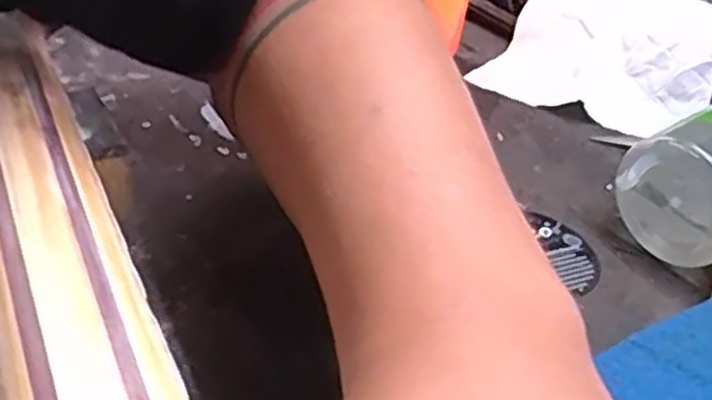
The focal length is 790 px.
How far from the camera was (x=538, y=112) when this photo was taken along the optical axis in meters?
0.486

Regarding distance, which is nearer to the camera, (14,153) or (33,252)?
(33,252)

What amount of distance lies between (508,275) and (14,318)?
138 millimetres

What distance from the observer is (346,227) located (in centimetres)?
21.7

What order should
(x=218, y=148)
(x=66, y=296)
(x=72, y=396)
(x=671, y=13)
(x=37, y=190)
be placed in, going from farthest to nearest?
(x=671, y=13)
(x=218, y=148)
(x=37, y=190)
(x=66, y=296)
(x=72, y=396)

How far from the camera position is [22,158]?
278 mm

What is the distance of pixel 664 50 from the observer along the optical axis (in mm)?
465

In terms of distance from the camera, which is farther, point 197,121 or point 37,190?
point 197,121

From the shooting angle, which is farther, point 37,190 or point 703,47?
point 703,47

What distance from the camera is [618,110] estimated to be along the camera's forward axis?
48.0 cm

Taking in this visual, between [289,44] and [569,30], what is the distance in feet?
1.010

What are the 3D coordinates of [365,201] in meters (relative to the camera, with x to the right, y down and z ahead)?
(0.003, 0.000, 0.218)

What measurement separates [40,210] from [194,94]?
22.6 centimetres

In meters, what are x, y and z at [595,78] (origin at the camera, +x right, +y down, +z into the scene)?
(0.155, -0.079, 0.499)

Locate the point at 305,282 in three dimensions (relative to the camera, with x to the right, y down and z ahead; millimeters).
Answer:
(-20, 33, 315)

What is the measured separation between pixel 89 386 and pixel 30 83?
15.2 centimetres

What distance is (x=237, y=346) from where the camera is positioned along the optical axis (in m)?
0.329

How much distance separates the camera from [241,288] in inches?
13.32

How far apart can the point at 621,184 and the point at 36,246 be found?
0.259 meters

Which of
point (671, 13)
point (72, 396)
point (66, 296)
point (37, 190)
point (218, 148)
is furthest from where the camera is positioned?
point (671, 13)

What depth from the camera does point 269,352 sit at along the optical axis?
0.318 metres

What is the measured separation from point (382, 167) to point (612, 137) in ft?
0.897

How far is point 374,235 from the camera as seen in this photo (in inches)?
8.16
